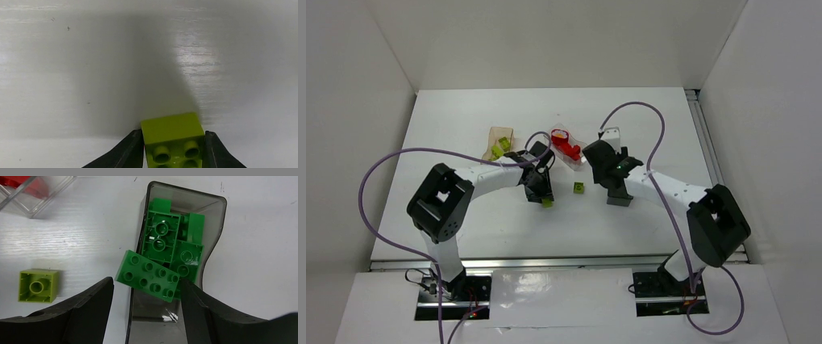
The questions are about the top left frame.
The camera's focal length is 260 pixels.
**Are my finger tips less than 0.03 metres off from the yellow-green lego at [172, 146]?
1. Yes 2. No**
1

